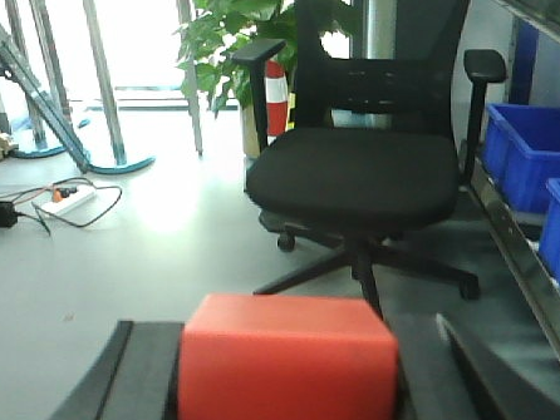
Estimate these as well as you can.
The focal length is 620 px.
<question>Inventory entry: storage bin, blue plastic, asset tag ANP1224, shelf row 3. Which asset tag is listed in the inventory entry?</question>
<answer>The asset tag listed is ANP1224.</answer>
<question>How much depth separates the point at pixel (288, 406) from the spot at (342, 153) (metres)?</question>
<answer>1.47 metres.</answer>
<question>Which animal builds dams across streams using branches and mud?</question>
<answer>The beaver</answer>
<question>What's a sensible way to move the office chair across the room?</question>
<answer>Roll it gently on its casters</answer>
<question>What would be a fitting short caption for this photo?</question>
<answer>Black swivel chair in a bright workspace</answer>
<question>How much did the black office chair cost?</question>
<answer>The photo can't show what the chair cost, so I can't tell.</answer>
